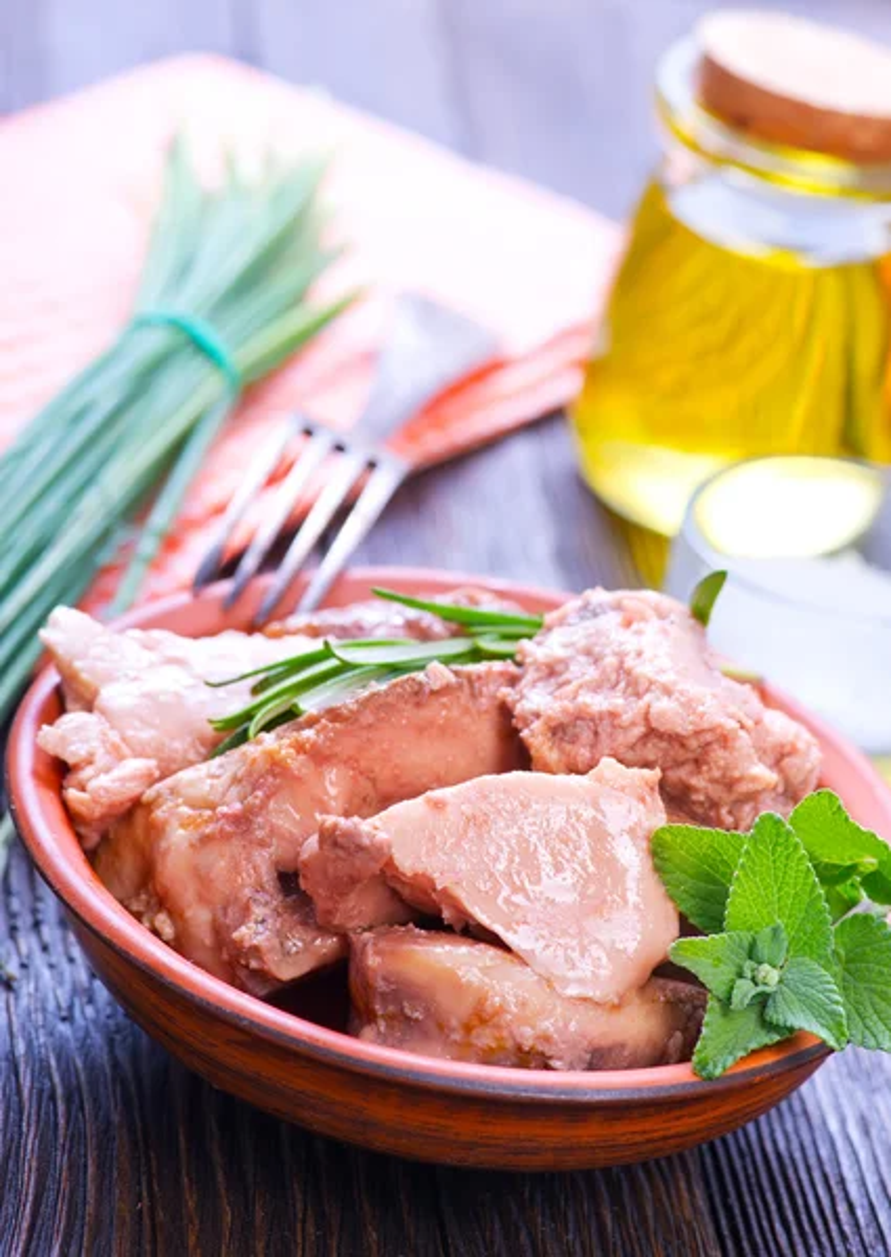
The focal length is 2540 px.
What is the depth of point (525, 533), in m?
0.54
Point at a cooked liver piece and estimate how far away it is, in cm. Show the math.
Pixel: (279, 805)
Edge pixels: (141, 918), (514, 671)
Apparent size = sqrt((514 - 141)^2 + (918 - 671)^2) = 447 px
Real size: about 6.4 cm
Depth = focal length * real size / apparent size = 2540 * 6.4 / 447 = 36.4 cm
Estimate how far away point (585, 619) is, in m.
0.39
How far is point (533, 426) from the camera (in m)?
0.57
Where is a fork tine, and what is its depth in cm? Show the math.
Pixel: (281, 508)
Edge pixels: (225, 606), (326, 428)
Apparent size = sqrt((326 - 225)^2 + (606 - 428)^2) = 205 px
Real size: about 3.8 cm
Depth = focal length * real size / apparent size = 2540 * 3.8 / 205 = 47.1 cm
